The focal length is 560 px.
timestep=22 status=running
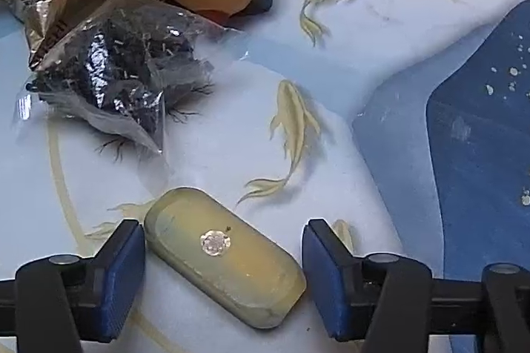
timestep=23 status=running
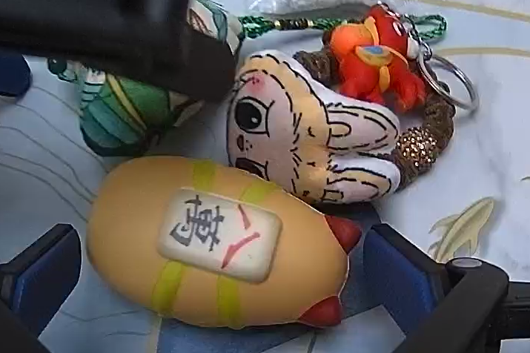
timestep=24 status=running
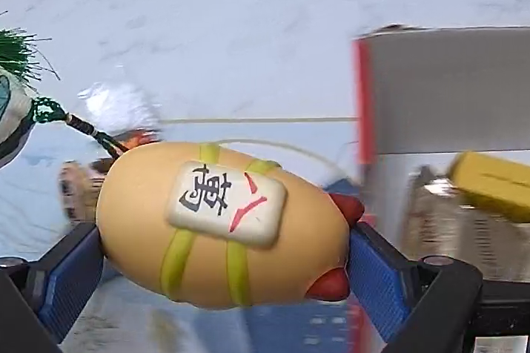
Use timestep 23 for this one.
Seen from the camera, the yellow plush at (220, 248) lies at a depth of 13.6 centimeters.
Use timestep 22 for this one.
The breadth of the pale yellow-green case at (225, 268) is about 2.4 centimeters.
